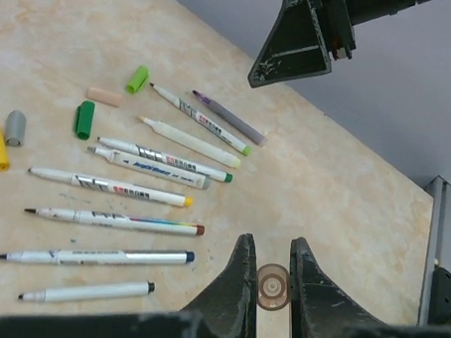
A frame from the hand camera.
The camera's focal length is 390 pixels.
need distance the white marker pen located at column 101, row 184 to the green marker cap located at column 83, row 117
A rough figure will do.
Roughly 75 mm.
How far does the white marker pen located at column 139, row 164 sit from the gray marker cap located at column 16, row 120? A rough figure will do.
approx 101 mm
